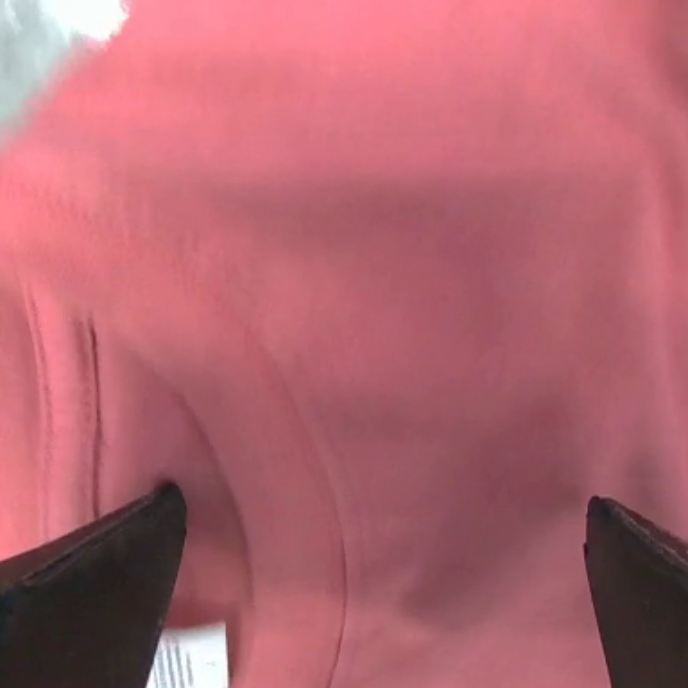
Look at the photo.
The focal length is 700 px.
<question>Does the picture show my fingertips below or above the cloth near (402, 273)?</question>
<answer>The fingertips appear below the cloth near (402, 273) in the picture.</answer>
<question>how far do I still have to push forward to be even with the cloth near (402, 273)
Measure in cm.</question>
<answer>The forward offset of the cloth from the gripper's fingertips along the approach axis is 3.0 cm.</answer>
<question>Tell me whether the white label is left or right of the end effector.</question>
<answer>Relative to the end effector, the white label falls on the left.</answer>
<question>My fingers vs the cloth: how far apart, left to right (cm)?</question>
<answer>The side offset from the fingertips to the cloth works out to 0.4 cm right.</answer>
